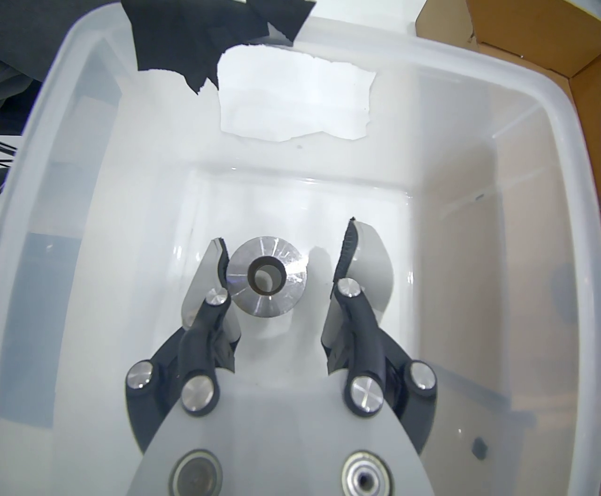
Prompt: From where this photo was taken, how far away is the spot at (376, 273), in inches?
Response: Estimated at 3.8 in.

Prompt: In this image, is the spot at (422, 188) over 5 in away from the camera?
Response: Yes

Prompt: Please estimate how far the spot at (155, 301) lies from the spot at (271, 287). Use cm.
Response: Somewhere around 8.7 cm.

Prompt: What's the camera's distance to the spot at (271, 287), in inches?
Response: That's 4.4 in.

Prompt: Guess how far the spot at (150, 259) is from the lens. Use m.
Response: Somewhere near 0.146 m.

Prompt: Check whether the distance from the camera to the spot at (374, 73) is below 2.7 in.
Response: No

